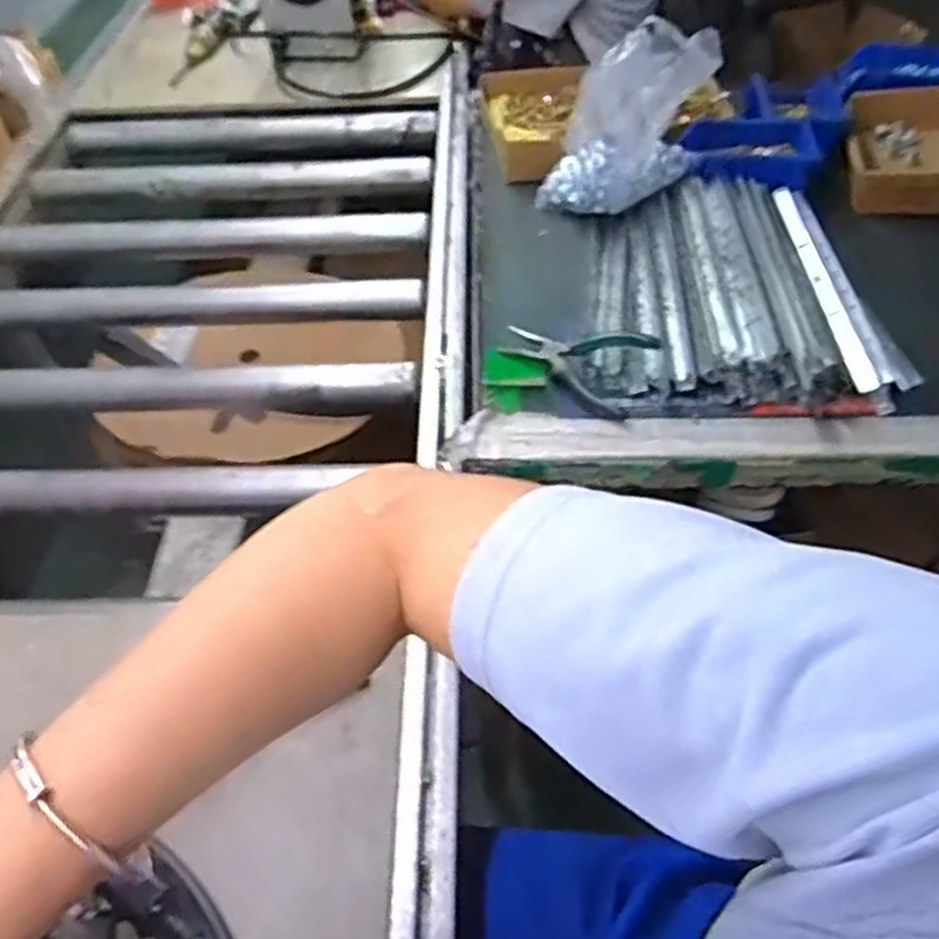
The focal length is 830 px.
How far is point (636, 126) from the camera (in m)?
0.89
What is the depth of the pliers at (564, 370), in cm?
79.9
